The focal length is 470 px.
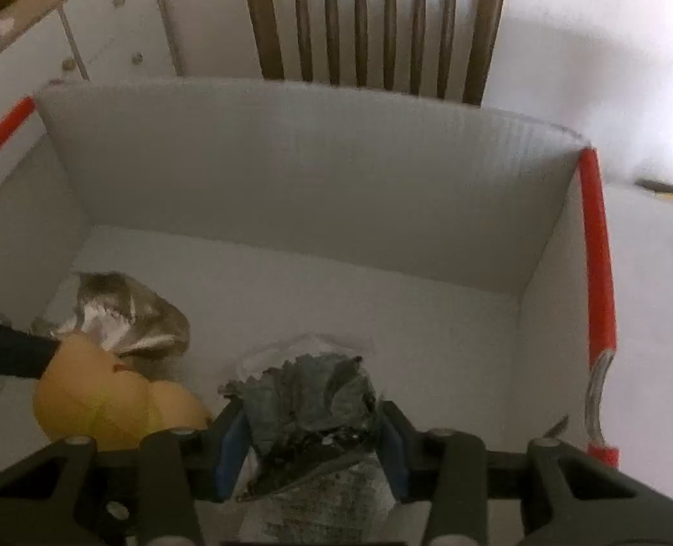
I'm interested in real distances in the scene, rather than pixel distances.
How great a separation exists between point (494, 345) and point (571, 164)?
0.334 ft

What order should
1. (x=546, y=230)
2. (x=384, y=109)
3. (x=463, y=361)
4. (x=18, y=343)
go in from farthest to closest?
(x=463, y=361)
(x=546, y=230)
(x=384, y=109)
(x=18, y=343)

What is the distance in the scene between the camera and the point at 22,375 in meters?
0.15

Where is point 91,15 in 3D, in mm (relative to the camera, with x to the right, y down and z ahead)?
(-415, -454, 662)

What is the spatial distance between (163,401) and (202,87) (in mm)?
132

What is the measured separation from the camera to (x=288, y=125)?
0.20 m

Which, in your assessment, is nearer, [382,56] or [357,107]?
[357,107]

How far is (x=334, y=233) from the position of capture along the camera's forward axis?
24.7 centimetres

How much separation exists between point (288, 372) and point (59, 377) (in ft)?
0.28

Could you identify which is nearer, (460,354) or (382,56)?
(460,354)

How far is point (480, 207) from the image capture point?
8.17 inches

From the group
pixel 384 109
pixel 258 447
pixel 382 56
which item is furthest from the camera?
pixel 382 56

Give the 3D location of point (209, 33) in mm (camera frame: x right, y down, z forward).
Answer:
(-273, -534, 941)

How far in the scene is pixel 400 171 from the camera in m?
0.20

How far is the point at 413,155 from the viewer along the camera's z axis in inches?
7.73

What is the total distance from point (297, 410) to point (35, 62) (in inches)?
28.15

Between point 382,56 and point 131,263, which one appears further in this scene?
point 382,56

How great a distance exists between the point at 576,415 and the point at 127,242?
263mm

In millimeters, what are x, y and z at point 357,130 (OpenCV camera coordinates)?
(9, -59, 194)

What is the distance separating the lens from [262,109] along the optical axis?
196 mm

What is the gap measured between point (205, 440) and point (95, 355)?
82 mm

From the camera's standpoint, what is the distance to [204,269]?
0.875 feet

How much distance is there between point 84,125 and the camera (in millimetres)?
222
